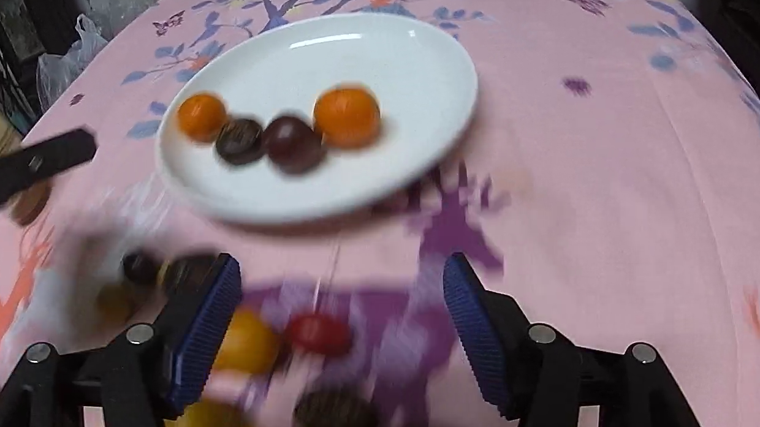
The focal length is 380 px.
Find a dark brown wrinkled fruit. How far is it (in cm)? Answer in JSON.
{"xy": [291, 142], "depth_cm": 23.8}
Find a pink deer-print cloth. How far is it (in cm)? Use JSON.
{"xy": [621, 184], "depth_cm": 19.9}
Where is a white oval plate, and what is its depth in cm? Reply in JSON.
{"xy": [420, 73], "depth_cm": 30.9}
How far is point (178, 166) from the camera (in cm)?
26.7
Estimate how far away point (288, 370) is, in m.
0.176
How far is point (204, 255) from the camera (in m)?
0.205
